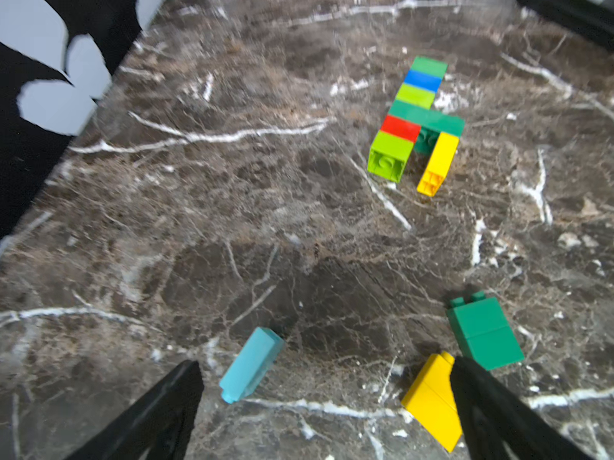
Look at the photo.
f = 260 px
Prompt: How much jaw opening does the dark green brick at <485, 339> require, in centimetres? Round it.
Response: Approximately 4 cm

